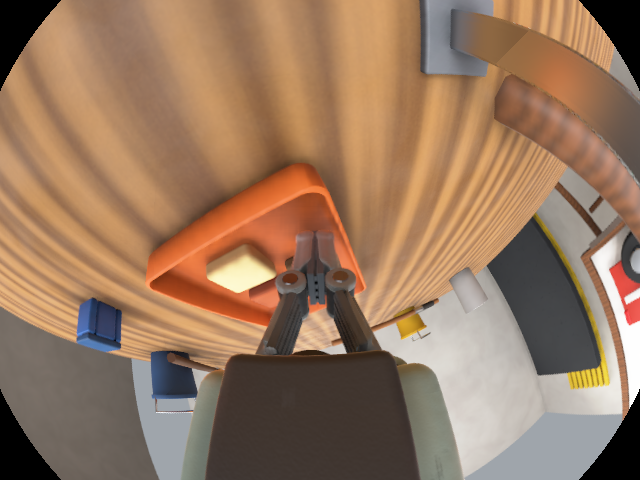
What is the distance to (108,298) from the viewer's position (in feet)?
0.433

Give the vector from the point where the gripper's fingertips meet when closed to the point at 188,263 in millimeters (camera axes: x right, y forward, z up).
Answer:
(-93, -2, -6)

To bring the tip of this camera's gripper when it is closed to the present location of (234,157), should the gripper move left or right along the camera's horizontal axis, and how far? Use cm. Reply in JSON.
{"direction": "left", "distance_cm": 3.8}

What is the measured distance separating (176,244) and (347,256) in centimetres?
14.6

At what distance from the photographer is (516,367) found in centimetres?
148.5

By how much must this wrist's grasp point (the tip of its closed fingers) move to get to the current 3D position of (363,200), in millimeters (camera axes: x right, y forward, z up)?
(34, 12, 39)

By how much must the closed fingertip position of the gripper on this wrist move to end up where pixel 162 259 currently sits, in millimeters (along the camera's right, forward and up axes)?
(-91, -34, -1)

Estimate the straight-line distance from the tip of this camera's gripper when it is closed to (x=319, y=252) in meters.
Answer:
0.018

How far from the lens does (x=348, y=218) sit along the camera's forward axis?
0.160m

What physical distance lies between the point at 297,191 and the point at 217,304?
13.9 cm

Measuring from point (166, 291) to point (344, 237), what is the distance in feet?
0.422

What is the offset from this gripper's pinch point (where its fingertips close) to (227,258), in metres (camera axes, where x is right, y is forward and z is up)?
(-0.059, -0.004, -0.001)

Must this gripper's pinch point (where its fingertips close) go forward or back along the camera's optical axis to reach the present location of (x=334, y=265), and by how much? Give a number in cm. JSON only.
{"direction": "back", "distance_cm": 2.6}

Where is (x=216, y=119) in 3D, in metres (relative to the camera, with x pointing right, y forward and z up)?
(-0.044, 0.072, 0.051)

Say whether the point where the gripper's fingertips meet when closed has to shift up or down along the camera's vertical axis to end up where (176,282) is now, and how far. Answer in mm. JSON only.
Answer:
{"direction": "down", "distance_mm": 21}

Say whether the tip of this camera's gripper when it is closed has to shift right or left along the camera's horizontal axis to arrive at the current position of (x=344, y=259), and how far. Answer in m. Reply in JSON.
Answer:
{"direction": "right", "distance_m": 0.026}

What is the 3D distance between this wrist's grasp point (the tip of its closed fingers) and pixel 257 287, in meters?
0.080

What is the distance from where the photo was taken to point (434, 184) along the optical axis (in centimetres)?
15.9

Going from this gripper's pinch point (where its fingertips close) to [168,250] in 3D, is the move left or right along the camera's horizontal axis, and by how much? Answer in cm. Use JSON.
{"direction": "left", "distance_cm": 8.7}

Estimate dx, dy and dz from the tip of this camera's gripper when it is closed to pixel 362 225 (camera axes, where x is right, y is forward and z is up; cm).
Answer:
(3.8, 3.8, 2.3)
